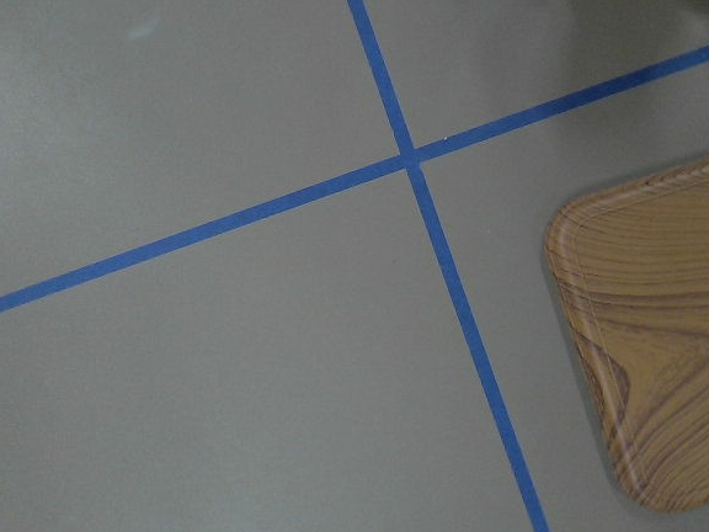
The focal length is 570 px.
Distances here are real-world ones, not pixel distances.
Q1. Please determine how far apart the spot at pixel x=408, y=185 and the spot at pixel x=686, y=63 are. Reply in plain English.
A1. 20.3 cm or so.

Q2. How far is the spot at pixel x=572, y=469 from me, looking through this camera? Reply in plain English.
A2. That's 38.9 cm.

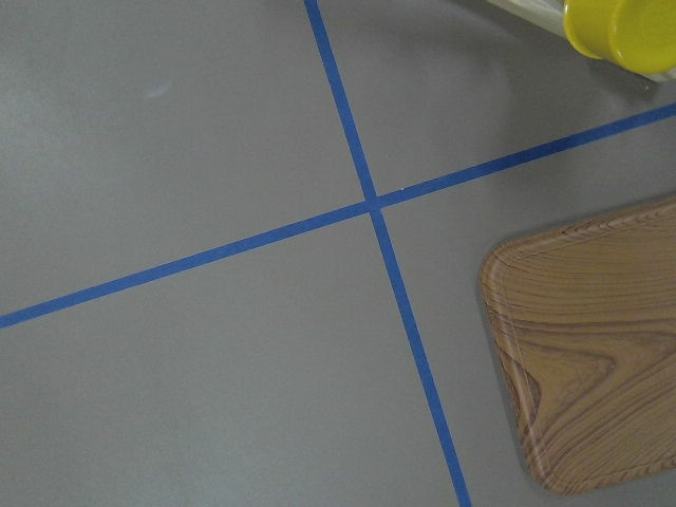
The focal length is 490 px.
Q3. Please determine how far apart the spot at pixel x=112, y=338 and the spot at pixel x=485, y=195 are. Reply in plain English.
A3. 33.7 cm or so.

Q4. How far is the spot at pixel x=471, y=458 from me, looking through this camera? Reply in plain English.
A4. That's 41.8 cm.

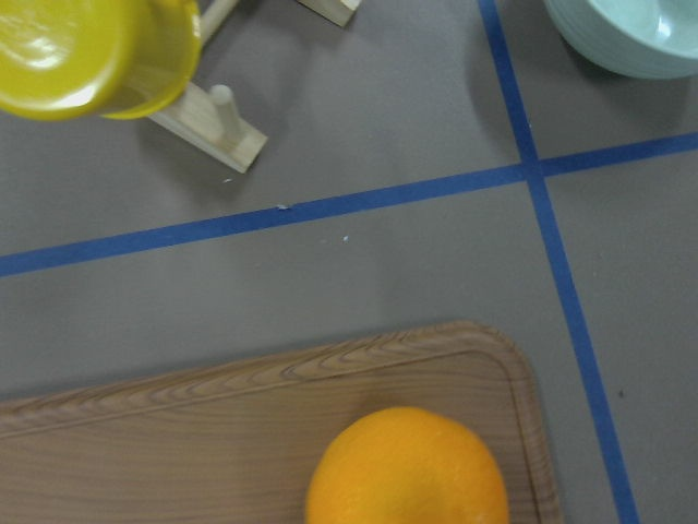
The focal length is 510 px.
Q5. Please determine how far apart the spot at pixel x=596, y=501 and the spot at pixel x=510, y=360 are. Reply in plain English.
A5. 8.2 cm or so.

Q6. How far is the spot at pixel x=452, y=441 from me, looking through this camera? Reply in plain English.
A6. That's 18.9 cm.

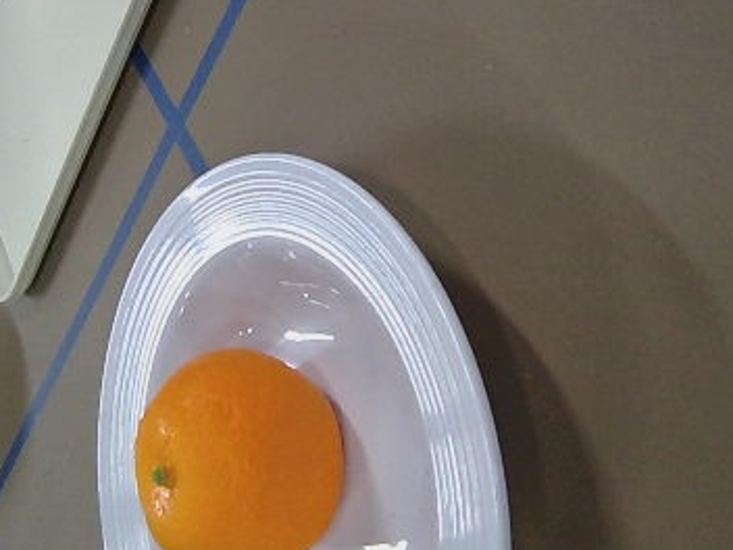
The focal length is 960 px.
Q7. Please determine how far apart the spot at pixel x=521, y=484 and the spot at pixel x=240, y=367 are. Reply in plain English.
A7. 9.8 cm or so.

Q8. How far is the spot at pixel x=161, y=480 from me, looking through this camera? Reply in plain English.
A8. That's 31.4 cm.

